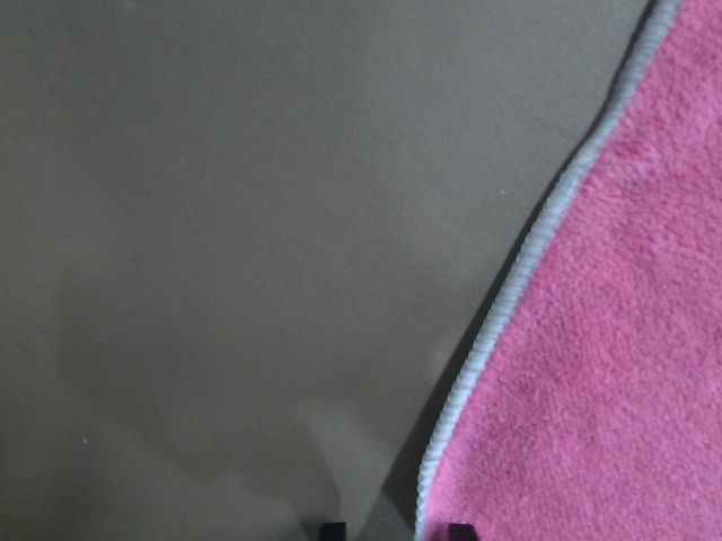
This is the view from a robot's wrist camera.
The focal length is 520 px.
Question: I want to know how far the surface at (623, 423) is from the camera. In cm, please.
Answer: approximately 15.2 cm

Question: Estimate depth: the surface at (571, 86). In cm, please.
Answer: approximately 14.4 cm

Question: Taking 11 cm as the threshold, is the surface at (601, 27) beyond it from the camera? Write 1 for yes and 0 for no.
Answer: 1

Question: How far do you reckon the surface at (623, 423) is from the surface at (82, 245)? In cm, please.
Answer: approximately 16.4 cm

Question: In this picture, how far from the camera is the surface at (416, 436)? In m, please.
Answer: approximately 0.157 m

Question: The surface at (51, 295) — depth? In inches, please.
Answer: approximately 6.0 in

